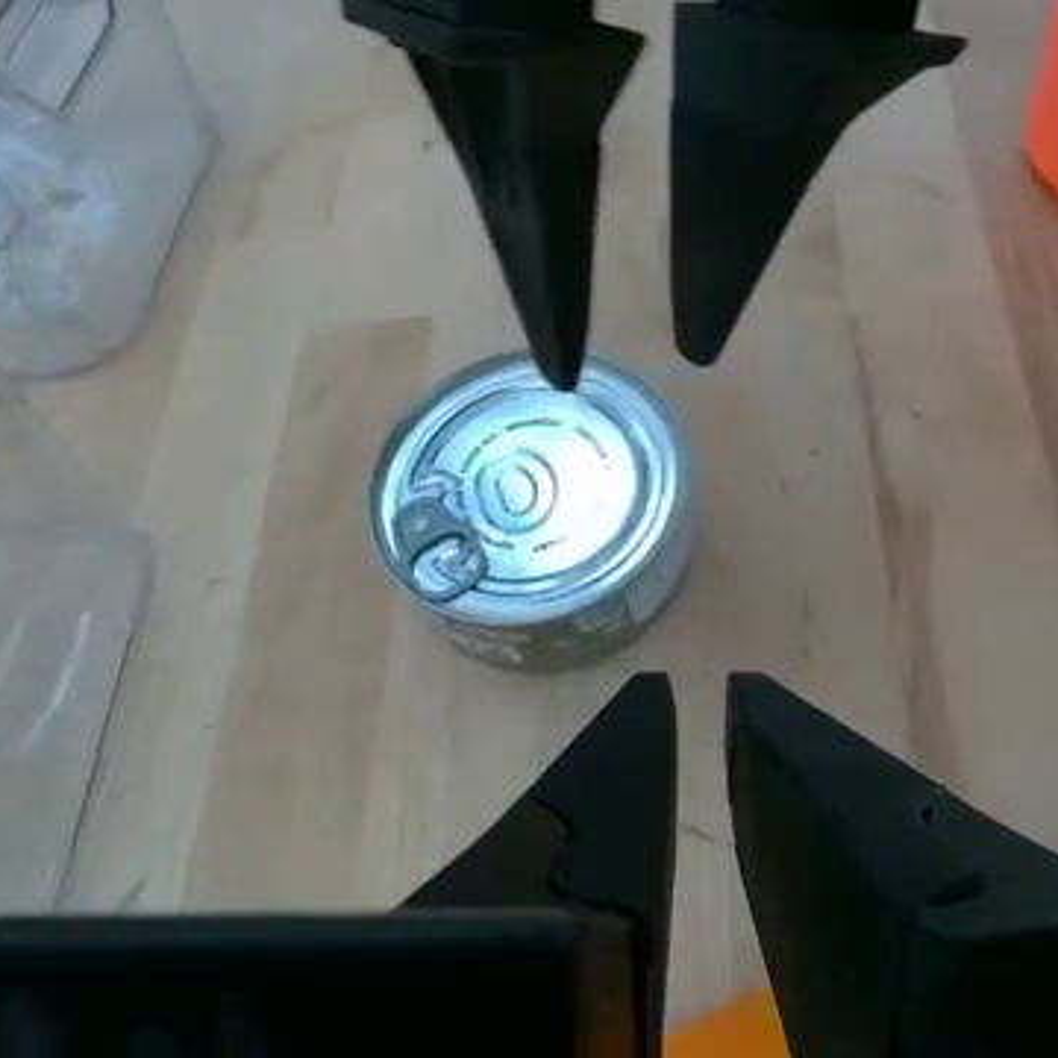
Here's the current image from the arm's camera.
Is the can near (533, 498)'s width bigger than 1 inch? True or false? True
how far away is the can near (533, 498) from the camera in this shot Approx. 9.5 inches
